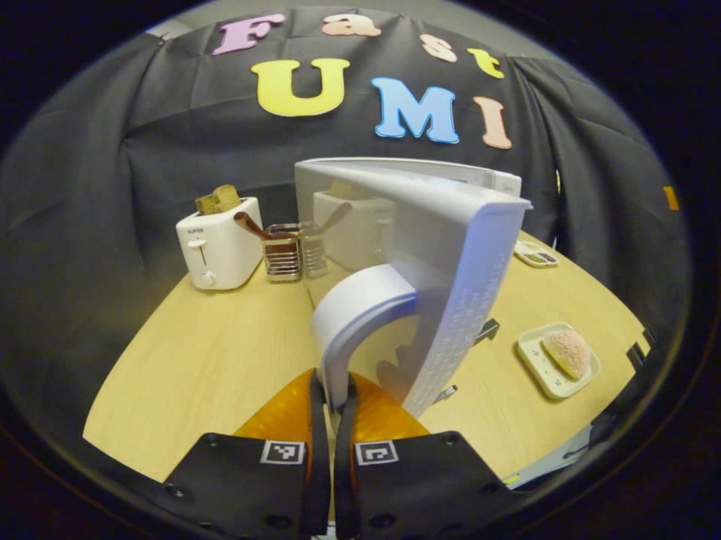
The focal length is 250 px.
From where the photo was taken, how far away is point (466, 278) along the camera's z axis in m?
0.08

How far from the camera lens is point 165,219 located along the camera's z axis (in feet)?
2.07

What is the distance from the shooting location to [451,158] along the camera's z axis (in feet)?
2.75

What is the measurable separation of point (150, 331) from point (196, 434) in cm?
24.9

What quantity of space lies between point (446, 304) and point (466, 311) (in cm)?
1.7

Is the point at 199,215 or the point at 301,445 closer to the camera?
the point at 301,445

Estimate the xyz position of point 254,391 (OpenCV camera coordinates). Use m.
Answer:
(-0.120, 0.166, 0.230)

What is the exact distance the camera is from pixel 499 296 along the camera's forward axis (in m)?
0.45

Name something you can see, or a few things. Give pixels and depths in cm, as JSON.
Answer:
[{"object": "door handle", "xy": [357, 319], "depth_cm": 9.1}, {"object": "toaster", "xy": [219, 244], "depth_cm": 38.2}]

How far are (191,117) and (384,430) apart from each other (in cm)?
97.0

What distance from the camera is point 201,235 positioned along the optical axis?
1.196 ft

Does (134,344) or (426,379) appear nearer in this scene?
(426,379)

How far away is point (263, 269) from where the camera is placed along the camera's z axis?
1.699 ft

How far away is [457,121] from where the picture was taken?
751 mm

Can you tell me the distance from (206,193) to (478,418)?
37.32 inches

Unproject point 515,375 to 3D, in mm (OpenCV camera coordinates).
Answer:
(234, 170, 264)

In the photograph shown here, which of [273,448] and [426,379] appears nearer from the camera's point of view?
[273,448]

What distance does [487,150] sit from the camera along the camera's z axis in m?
0.83
